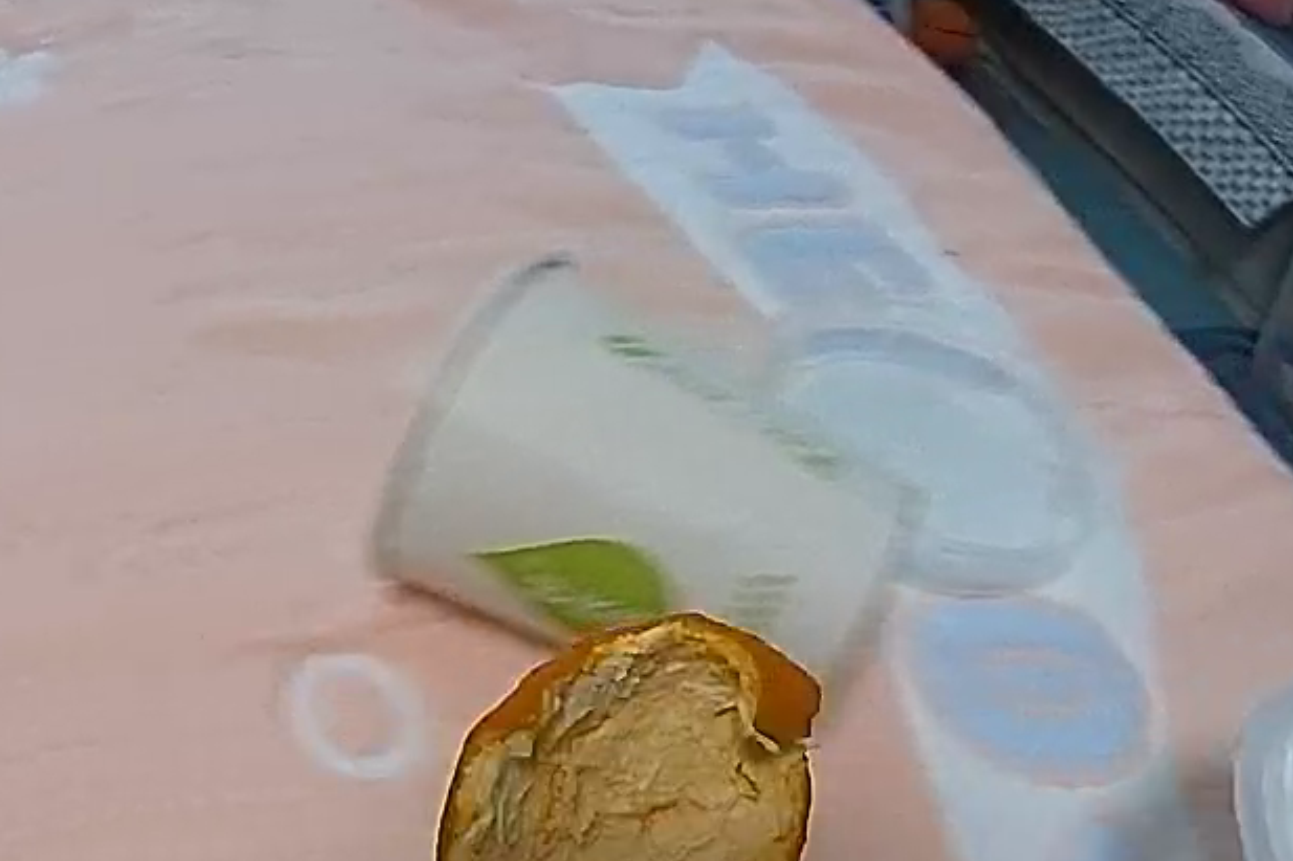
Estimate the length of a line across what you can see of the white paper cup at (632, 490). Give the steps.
Physical span ≈ 8.3 cm
Opposite edges: (429, 394), (879, 608)
Span in pixels = √((879 - 429)² + (608 - 394)²) = 498 px
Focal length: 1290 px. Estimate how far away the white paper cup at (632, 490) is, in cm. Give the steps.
Distance from the camera = focal length × physical span / span in pixels = 1290 × 8.3 / 498 = 21.5 cm
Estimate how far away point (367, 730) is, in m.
0.233
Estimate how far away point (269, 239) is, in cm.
32.3
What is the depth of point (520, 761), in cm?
11.8
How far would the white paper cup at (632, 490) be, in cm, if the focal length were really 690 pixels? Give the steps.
Distance from the camera = focal length × physical span / span in pixels = 690 × 8.3 / 498 = 11.5 cm
